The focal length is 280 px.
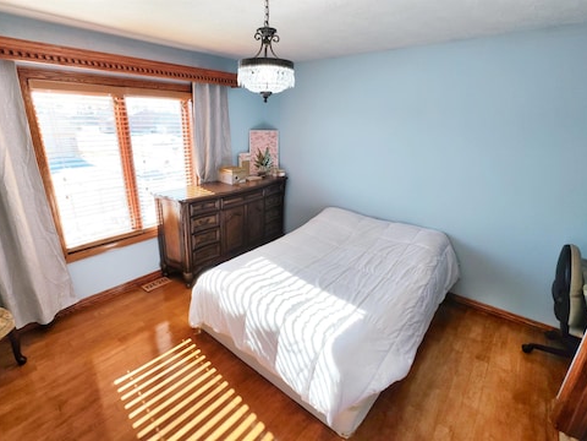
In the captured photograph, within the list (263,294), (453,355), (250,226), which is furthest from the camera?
(250,226)

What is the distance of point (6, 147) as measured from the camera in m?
1.73

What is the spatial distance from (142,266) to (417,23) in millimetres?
3084

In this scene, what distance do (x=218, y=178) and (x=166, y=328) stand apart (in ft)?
5.76

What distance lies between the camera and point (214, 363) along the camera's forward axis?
194 centimetres

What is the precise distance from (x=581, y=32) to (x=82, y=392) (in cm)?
388

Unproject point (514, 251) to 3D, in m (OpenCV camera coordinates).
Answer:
(1.77, 0.25, 2.46)

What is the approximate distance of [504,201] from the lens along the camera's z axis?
95.3 inches

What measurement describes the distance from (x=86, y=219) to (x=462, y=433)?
3028mm

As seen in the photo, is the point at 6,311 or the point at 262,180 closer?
the point at 6,311

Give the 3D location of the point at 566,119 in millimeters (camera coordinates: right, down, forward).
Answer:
(1859, -693, 2117)

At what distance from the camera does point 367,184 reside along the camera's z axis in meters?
3.05

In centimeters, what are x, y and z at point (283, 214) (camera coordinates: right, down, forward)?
(-16, -7, 381)

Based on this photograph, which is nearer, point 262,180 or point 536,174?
point 536,174

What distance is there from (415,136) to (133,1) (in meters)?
2.35

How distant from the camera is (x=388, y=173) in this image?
2889 millimetres

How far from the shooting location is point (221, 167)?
3283 millimetres

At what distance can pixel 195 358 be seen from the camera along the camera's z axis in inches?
77.2

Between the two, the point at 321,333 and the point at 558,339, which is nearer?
the point at 321,333

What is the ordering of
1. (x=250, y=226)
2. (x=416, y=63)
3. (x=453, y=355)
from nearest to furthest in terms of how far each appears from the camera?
(x=453, y=355) → (x=416, y=63) → (x=250, y=226)

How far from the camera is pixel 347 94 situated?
296 centimetres

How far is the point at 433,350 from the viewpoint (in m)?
2.17

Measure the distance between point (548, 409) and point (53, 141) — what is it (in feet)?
12.2
